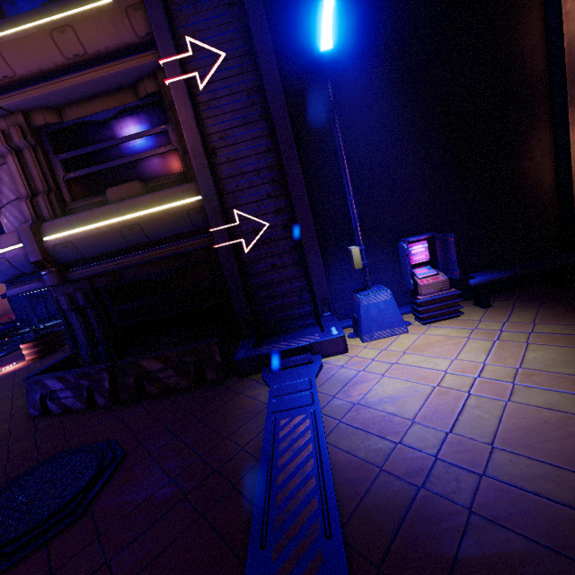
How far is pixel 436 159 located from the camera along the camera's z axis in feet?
23.6

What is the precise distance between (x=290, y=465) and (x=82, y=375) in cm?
579

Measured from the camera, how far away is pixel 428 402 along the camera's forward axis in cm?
412

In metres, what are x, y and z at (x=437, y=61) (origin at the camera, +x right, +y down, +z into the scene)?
(3.53, -5.34, 6.79)

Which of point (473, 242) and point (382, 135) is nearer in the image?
point (382, 135)

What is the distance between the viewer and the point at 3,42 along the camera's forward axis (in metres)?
6.78

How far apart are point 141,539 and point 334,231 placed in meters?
6.74

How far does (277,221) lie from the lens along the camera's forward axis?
7.34m

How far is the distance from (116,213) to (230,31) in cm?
513

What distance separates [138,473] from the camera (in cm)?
419

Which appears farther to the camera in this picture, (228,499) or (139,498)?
(139,498)

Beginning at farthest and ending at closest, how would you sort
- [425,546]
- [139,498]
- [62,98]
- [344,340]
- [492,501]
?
1. [62,98]
2. [344,340]
3. [139,498]
4. [492,501]
5. [425,546]

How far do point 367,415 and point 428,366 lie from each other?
1609 mm

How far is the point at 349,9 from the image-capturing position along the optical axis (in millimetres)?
6605

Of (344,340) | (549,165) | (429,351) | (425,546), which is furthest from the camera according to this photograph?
(549,165)

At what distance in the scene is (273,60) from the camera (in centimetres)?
646

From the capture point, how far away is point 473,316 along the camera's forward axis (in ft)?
21.1

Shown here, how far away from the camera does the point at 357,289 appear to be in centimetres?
707

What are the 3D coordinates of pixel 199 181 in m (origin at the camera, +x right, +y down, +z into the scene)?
(-2.14, -2.58, 6.96)

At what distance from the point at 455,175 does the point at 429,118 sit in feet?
5.10

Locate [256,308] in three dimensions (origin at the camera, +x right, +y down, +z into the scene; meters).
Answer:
(-0.84, 0.57, 7.77)

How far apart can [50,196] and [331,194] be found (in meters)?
7.89

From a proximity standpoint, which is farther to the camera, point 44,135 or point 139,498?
point 44,135
